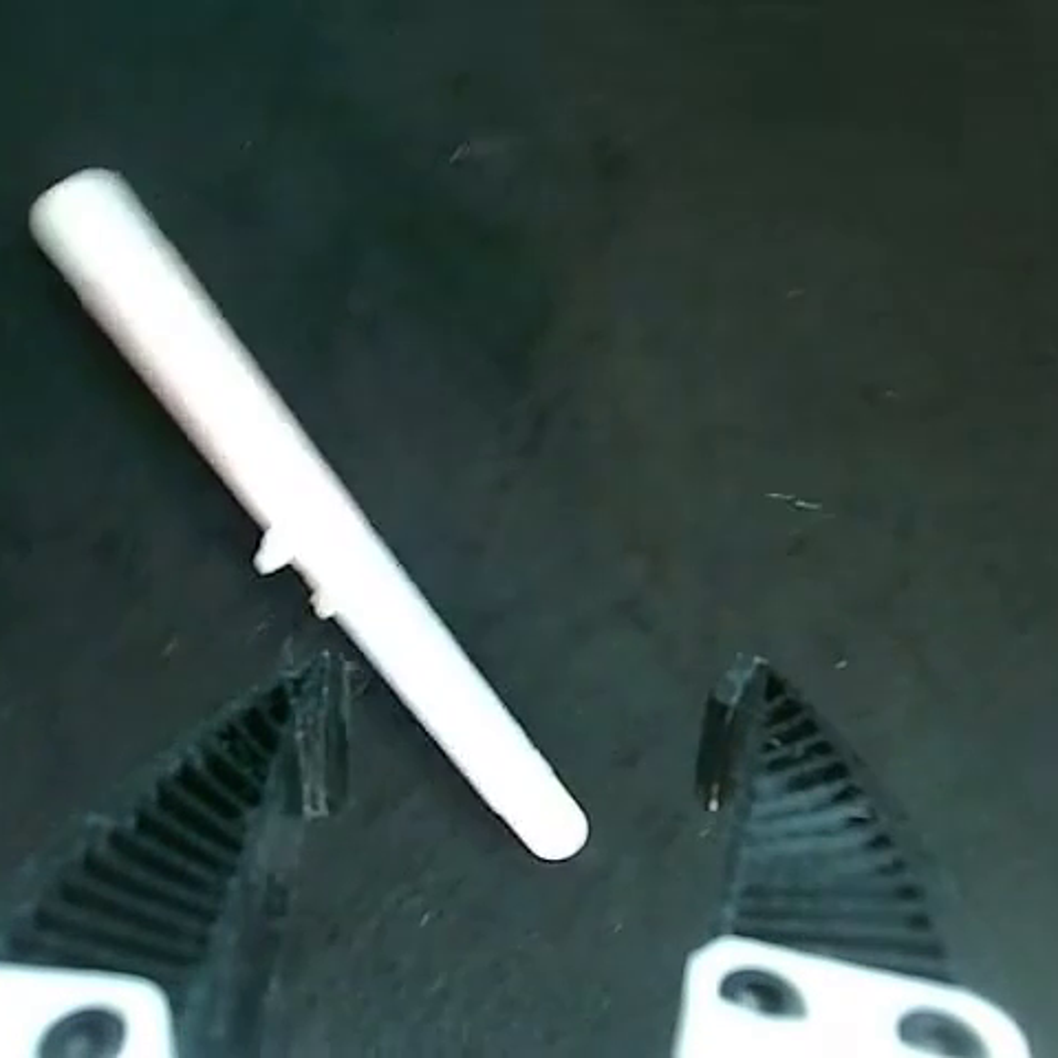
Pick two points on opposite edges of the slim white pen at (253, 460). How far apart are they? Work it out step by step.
True size ≈ 15.3 cm
Endpoints: (53, 185), (542, 857)
Size in pixels = √((542 - 53)² + (857 - 185)²) = 831 px
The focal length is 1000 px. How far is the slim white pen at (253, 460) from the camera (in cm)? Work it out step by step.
Distance from the camera = focal length · true size / size in pixels = 1000 · 15.3 / 831 = 18.4 cm
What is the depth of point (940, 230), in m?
0.231
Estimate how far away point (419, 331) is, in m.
0.193
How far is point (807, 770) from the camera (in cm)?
10.4
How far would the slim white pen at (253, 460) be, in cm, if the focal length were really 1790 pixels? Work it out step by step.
Distance from the camera = focal length · true size / size in pixels = 1790 · 15.3 / 831 = 33.0 cm
